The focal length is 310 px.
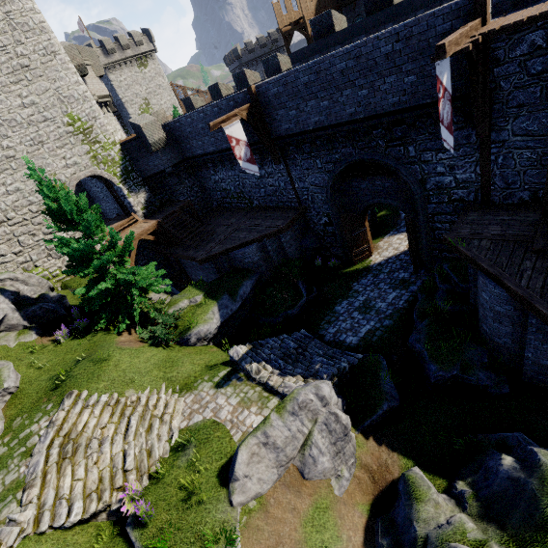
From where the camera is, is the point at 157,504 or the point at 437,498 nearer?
the point at 437,498

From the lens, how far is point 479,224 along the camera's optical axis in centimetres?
1166

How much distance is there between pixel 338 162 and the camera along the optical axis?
15.7 meters

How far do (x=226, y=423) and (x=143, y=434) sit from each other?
2743 millimetres

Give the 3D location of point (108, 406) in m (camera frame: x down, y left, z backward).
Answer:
(4.60, 5.73, -10.77)

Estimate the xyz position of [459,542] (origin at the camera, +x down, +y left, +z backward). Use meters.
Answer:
(5.36, -3.71, -6.15)

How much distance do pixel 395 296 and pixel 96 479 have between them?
13.8 meters

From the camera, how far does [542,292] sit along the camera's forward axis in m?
8.38

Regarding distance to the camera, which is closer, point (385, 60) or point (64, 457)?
point (64, 457)

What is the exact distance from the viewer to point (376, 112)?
12.5 metres

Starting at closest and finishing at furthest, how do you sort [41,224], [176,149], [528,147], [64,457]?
[64,457] → [528,147] → [41,224] → [176,149]

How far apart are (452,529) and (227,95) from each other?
24.9 metres

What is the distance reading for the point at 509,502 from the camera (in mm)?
6413

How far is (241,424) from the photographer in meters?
9.89

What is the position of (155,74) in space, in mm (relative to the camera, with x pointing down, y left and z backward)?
(-33940, 20086, -52633)

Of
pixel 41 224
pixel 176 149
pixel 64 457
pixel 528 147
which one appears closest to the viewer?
pixel 64 457

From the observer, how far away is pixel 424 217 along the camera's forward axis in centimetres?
1438

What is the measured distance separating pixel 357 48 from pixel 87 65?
22672mm

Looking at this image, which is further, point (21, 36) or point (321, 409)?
point (21, 36)

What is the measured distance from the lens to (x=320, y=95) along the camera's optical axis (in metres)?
13.5

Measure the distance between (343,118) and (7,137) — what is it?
18.1 meters

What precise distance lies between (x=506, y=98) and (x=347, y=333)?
10317 mm

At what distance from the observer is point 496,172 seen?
38.0ft
